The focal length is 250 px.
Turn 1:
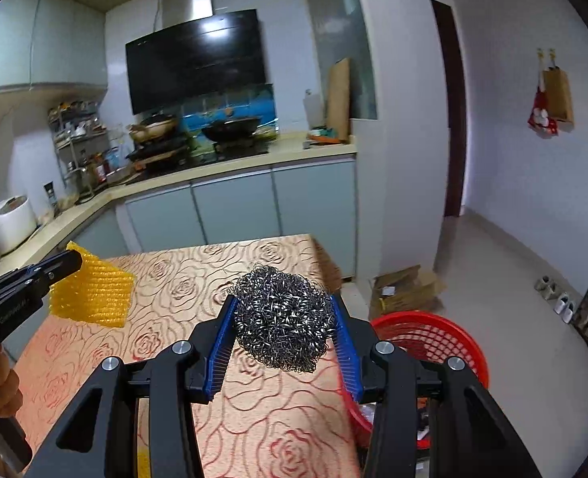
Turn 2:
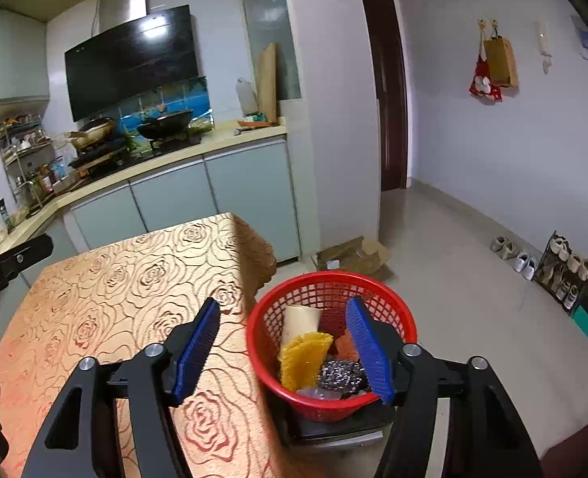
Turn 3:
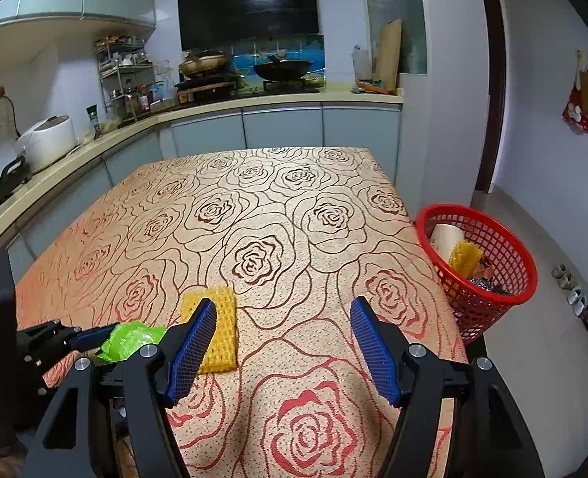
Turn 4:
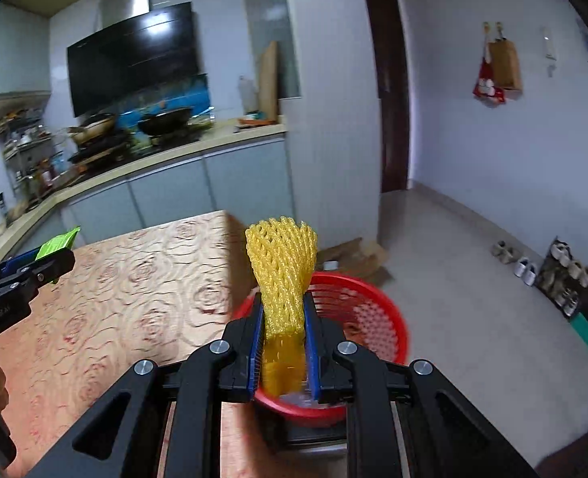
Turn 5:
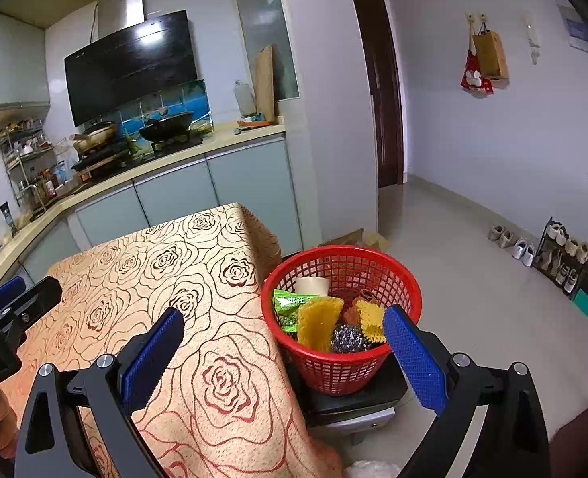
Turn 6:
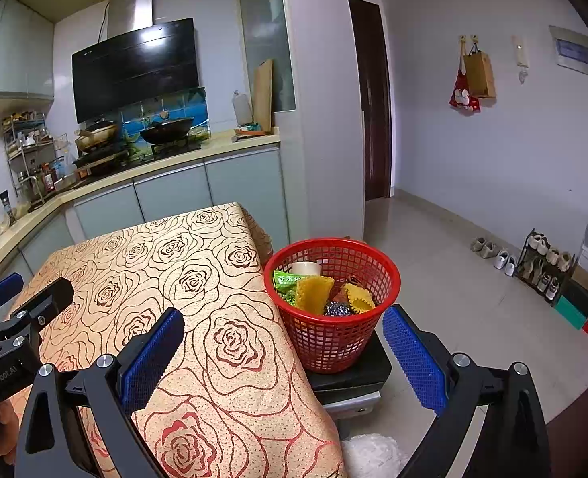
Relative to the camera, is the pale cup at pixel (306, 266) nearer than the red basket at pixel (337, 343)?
No.
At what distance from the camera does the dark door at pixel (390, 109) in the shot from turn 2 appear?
71.3 inches.
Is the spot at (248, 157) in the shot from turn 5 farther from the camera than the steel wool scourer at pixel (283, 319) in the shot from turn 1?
Yes.
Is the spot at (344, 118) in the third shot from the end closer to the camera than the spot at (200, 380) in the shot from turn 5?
No.
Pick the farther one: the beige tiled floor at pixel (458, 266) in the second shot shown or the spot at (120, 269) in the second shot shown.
The beige tiled floor at pixel (458, 266) in the second shot shown.
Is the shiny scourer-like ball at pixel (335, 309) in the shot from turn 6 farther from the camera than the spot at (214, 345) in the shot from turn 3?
Yes.
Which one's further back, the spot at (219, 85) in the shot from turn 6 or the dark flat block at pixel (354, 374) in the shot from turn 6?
The spot at (219, 85) in the shot from turn 6.
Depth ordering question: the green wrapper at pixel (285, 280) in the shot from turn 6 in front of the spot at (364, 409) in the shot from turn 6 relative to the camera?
Yes.
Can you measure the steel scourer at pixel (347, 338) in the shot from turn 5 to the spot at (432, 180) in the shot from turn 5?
85.6 inches.
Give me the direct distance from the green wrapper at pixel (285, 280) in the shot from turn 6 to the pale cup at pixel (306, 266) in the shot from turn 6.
1.8 inches.
